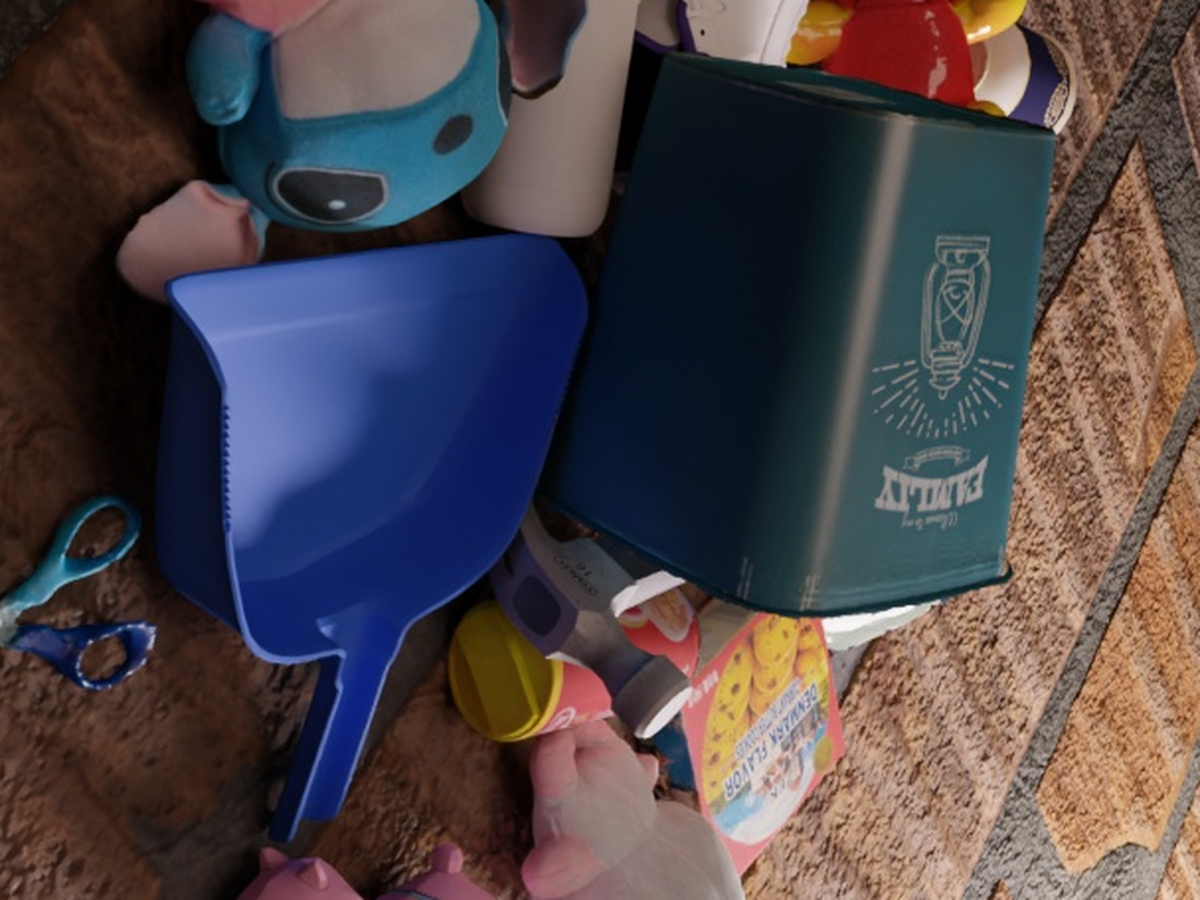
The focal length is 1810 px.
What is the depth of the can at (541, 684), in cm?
90.2
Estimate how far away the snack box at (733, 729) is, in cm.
105.9
